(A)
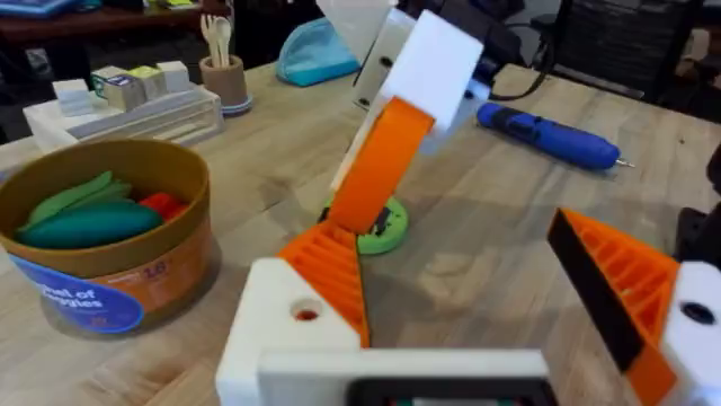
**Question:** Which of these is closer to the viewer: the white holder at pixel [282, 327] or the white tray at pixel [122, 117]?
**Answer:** the white holder

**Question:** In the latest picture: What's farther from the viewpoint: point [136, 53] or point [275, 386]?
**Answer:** point [136, 53]

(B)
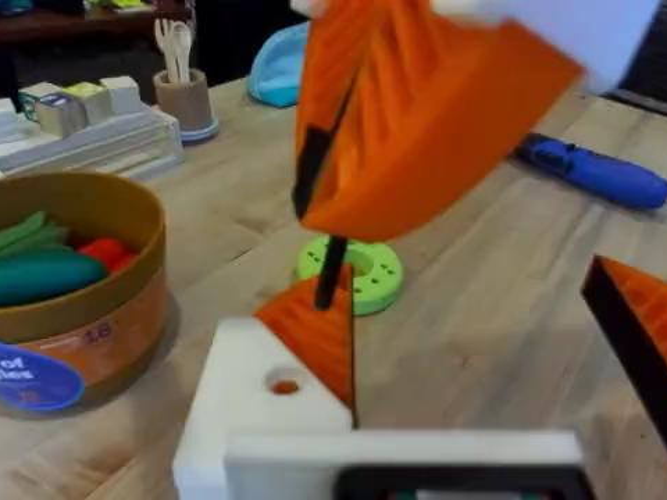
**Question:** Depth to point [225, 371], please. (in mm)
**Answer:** 165 mm

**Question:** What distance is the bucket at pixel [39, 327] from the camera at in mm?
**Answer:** 257 mm

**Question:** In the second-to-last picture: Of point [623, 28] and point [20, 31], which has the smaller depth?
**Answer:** point [20, 31]

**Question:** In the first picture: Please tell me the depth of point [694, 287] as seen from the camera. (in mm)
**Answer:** 109 mm

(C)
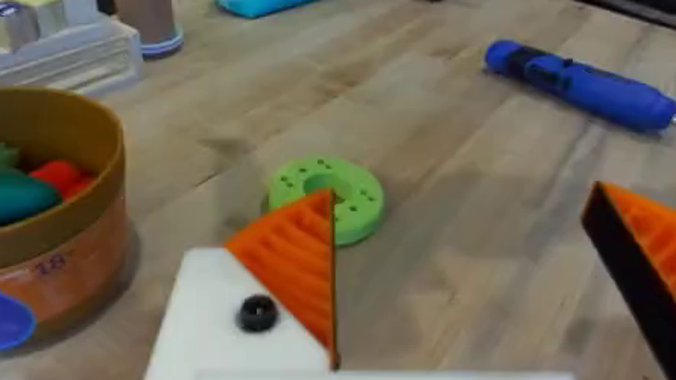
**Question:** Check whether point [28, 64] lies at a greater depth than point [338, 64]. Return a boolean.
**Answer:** false

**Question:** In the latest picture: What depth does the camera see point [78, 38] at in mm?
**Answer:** 505 mm

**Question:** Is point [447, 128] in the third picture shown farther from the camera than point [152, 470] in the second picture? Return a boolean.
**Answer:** true

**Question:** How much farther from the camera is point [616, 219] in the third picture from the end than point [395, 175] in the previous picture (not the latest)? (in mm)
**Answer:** 401 mm

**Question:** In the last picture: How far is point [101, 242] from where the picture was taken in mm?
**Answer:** 300 mm

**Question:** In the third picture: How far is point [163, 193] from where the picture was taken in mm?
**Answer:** 425 mm

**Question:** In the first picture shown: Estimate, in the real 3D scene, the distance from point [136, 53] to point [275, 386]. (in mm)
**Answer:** 3403 mm

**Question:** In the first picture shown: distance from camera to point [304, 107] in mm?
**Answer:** 648 mm

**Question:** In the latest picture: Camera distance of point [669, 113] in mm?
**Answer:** 559 mm

